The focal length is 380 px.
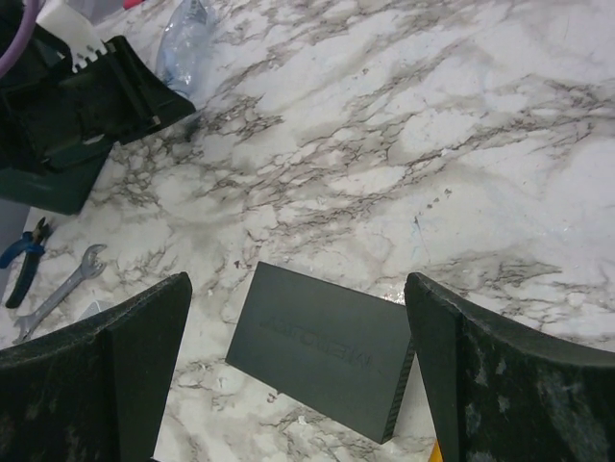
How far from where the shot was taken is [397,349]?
0.277 meters

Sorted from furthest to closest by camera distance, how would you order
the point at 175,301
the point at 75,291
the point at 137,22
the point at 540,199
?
the point at 137,22
the point at 75,291
the point at 540,199
the point at 175,301

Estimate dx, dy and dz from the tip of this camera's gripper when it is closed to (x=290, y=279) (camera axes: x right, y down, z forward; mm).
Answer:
(-12, 22, 190)

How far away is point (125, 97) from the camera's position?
0.390 meters

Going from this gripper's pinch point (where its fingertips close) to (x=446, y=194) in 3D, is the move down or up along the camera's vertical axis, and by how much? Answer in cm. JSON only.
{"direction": "up", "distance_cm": 5.2}

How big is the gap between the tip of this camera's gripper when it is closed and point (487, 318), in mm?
74

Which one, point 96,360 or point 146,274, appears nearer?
point 96,360

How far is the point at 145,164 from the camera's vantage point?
1.778 feet

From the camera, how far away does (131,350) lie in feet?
0.334

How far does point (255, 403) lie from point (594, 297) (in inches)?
11.27

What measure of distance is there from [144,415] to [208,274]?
12.64 inches

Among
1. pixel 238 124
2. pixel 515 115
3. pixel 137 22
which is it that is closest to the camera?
pixel 515 115

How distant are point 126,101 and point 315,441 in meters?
0.378

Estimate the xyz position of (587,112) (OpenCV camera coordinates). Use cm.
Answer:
(20.9, -9.2, 28.1)

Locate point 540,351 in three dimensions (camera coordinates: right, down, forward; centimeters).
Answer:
(4.4, 2.2, 7.1)

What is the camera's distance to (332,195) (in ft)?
1.218

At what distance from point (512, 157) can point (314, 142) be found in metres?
0.191

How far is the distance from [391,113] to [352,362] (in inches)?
9.17

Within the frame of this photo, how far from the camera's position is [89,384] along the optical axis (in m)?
0.084

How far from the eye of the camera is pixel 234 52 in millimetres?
513

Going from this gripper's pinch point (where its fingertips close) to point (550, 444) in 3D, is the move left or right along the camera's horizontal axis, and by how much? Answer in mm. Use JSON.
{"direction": "right", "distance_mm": 46}

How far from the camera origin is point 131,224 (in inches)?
20.44

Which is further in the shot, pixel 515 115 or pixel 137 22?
pixel 137 22

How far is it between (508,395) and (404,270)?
0.815 ft

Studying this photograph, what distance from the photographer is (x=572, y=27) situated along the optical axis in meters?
0.304

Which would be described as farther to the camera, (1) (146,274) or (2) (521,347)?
(1) (146,274)

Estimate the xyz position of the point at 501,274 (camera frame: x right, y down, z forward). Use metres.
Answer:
(0.142, 0.031, 0.279)
